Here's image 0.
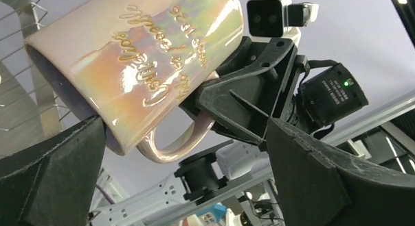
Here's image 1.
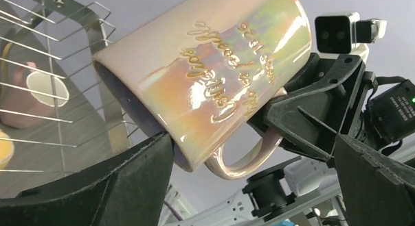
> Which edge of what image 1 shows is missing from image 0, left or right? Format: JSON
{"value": "left"}
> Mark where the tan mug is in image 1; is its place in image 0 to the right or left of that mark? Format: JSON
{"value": "left"}
